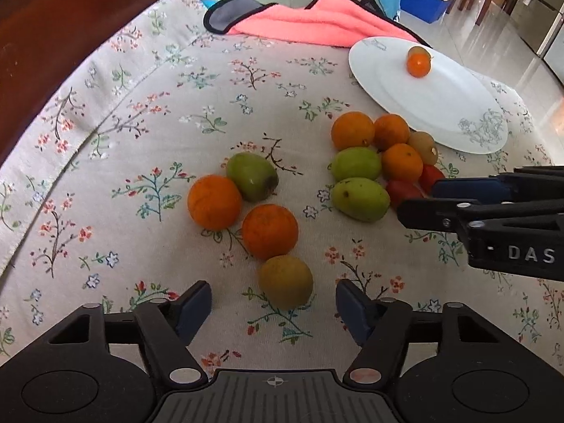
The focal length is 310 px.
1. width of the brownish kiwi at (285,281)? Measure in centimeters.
2.7cm
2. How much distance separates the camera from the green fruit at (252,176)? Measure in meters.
0.185m
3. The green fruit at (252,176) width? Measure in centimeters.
2.6cm
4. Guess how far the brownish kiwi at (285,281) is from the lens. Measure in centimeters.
15.2cm
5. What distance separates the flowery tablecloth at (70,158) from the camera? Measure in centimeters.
20.3cm
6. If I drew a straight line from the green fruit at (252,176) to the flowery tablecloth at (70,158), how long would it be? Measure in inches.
6.0in
